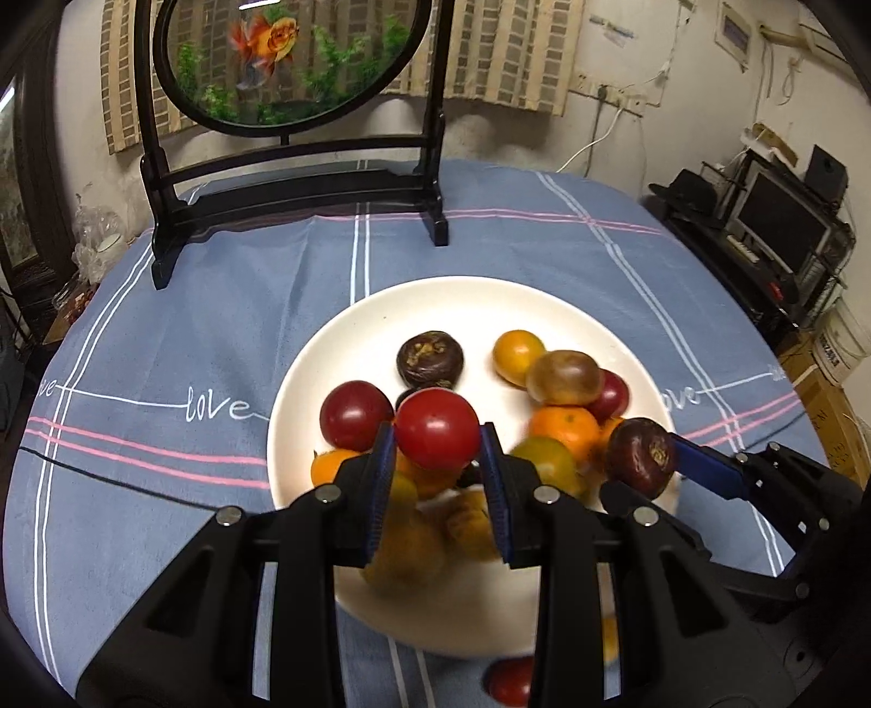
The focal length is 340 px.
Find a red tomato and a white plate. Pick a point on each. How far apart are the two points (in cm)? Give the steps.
Red tomato: pixel (436, 428), depth ≈ 10.8 cm
White plate: pixel (380, 316), depth ≈ 24.1 cm
Gap in the image plane ≈ 6.3 cm
Depth gap = 24.1 − 10.8 = 13.3 cm
Straight-line distance = √(gap in the image plane² + depth gap²) = √(6.3² + 13.3²) = 14.7 cm
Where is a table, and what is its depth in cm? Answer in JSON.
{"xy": [163, 304], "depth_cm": 26.3}
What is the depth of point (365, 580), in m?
0.129
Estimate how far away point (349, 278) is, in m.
0.307
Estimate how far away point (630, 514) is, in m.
0.064
